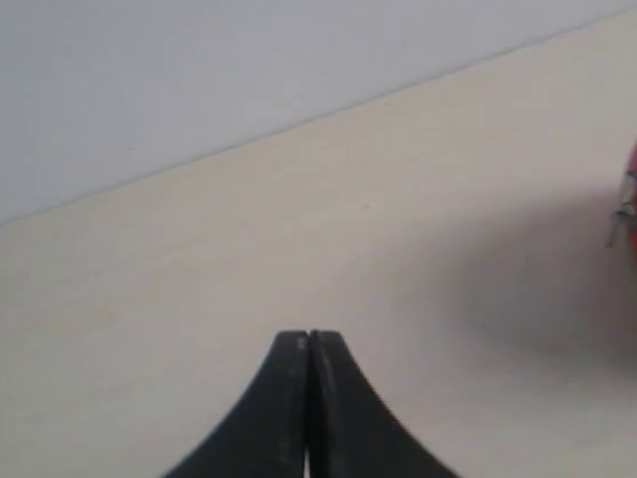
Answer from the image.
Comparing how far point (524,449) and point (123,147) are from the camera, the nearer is point (524,449).
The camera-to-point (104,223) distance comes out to 19.4 inches.
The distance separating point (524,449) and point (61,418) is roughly 11.2 inches.
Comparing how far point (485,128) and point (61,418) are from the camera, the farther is point (485,128).
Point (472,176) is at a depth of 16.9 inches.
